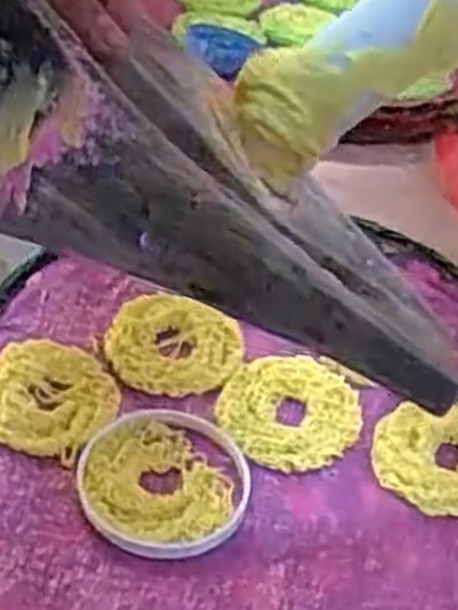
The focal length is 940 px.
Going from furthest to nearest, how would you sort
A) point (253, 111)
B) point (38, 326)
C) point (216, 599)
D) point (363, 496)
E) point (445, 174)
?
point (445, 174) > point (38, 326) > point (363, 496) > point (216, 599) > point (253, 111)

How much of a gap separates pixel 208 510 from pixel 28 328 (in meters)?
0.167

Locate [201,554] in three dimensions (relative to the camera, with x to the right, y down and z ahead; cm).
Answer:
(-1.4, 12.3, 46.4)

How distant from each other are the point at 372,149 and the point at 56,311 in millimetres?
309

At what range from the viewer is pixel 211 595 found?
1.474 ft

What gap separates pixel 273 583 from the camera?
1.499ft

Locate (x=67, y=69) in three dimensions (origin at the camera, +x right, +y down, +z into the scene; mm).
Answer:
(-40, -59, 235)

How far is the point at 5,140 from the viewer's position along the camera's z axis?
240 mm

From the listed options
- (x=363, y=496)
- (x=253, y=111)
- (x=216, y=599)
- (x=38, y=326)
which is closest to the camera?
(x=253, y=111)

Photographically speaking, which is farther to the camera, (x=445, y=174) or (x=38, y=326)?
(x=445, y=174)

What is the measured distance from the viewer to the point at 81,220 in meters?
0.239

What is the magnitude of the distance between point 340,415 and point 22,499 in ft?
0.593

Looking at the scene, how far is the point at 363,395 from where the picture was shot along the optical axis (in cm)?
54.6

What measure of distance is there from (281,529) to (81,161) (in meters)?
0.296

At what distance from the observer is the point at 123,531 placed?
472mm

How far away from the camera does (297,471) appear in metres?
0.510

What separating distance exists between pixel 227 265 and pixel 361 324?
0.120ft

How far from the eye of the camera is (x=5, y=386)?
523mm

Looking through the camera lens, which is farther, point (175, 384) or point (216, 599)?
point (175, 384)

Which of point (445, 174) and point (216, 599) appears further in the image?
point (445, 174)

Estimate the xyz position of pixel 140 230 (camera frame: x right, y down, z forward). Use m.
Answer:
(-0.022, -0.019, 0.235)

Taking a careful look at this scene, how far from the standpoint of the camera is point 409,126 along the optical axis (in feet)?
2.499

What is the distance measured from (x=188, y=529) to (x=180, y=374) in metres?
0.108
